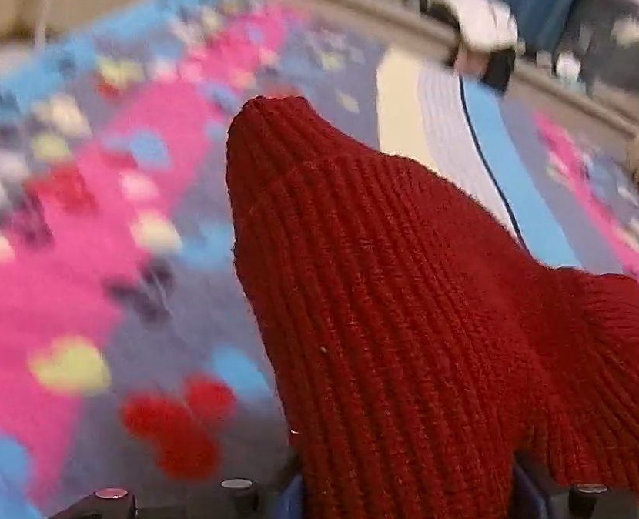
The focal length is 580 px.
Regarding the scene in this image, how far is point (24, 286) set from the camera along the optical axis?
0.337 meters

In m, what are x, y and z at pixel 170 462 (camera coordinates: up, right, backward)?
(-0.102, -0.080, -0.277)

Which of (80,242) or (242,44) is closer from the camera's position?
(80,242)

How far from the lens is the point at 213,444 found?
29.7 cm

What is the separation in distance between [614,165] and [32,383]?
5.006ft

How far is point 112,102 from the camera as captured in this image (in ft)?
1.979

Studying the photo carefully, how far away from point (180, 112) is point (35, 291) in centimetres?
35.6

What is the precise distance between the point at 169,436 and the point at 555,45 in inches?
101.68

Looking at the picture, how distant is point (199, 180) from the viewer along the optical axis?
0.527 meters

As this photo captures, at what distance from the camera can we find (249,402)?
0.331m

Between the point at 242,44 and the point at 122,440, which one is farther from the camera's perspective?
the point at 242,44

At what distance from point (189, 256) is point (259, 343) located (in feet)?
0.314

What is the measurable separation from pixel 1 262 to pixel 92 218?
0.299ft

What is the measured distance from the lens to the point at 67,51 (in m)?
0.686

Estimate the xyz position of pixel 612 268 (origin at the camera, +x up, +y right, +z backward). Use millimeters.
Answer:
(-6, 424, -761)

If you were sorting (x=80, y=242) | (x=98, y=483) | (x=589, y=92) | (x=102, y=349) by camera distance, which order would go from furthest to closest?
(x=589, y=92)
(x=80, y=242)
(x=102, y=349)
(x=98, y=483)

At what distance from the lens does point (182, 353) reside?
346mm

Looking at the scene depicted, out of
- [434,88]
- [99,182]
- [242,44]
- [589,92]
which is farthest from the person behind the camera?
[589,92]

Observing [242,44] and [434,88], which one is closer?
[242,44]

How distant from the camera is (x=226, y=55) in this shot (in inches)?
34.64

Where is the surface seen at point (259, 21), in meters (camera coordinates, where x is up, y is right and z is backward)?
(0.503, -0.142, -1.147)

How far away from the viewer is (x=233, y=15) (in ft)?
3.678

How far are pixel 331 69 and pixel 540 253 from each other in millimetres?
541
